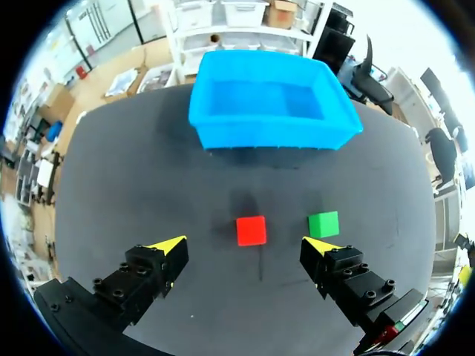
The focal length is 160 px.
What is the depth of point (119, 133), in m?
0.216
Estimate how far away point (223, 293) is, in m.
0.163
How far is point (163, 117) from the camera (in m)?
0.232
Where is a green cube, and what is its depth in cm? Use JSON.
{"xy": [323, 222], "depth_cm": 16.9}
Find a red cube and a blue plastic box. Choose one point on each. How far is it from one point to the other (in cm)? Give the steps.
Red cube: at (251, 228), depth ~ 16.2 cm
Blue plastic box: at (256, 98), depth ~ 24.8 cm
Difference across the image ~ 19.7 cm
Depth difference = 24.8 - 16.2 = 8.6 cm
Total distance = sqrt(difference across the image**2 + depth difference**2) = sqrt(19.7**2 + 8.6**2) = 21.5 cm
